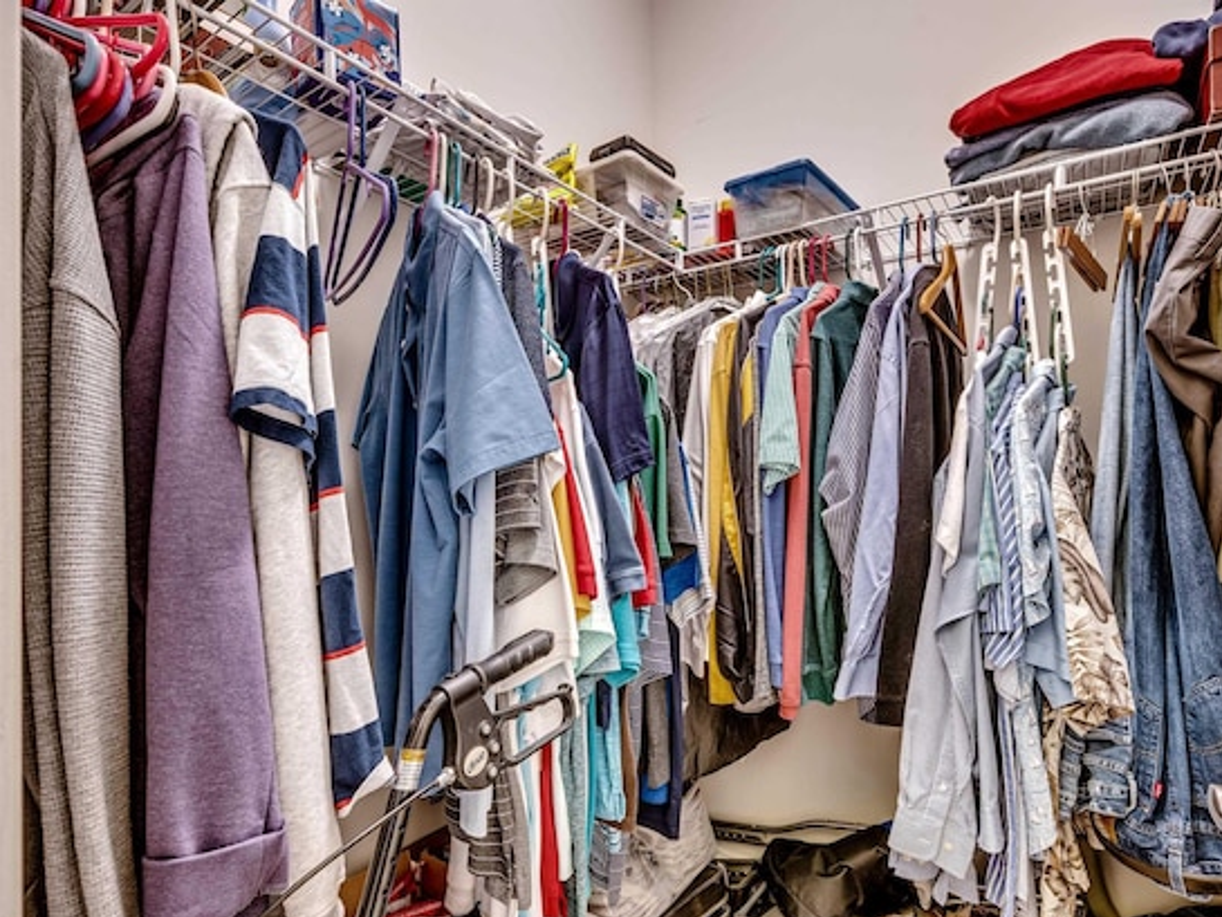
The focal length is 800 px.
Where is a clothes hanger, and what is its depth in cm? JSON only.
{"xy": [350, 205], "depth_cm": 94.6}
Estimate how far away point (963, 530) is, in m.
1.041
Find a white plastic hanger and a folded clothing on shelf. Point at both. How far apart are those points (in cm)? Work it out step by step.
White plastic hanger: pixel (1057, 285), depth ≈ 113.4 cm
Folded clothing on shelf: pixel (1072, 133), depth ≈ 114.5 cm
Offset across the image ≈ 22.3 cm
Depth offset = 114.5 - 113.4 = 1.1 cm
Distance = √(offset across the image² + depth offset²) = √(22.3² + 1.1²) = 22.3 cm
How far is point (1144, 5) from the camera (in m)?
1.300
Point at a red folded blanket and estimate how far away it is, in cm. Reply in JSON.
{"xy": [1066, 86], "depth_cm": 115.2}
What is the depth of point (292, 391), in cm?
65.0
